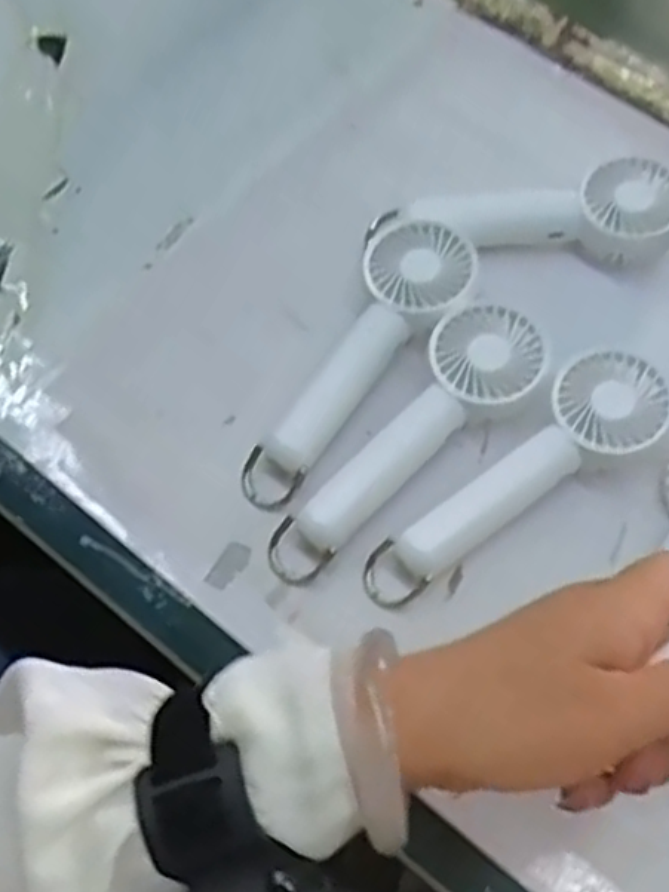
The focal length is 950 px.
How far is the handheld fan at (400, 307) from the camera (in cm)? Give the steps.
Opposite edges: (432, 221), (278, 510)
True size ≈ 15.9 cm
Apparent size = √((432 - 278)² + (510 - 221)²) = 327 px
Distance from the camera = focal length × true size / apparent size = 950 × 15.9 / 327 = 46.2 cm
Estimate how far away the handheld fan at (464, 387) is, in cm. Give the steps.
Opposite edges: (273, 568), (543, 340)
True size ≈ 16.3 cm
Apparent size = √((543 - 273)² + (568 - 340)²) = 353 px
Distance from the camera = focal length × true size / apparent size = 950 × 16.3 / 353 = 43.9 cm
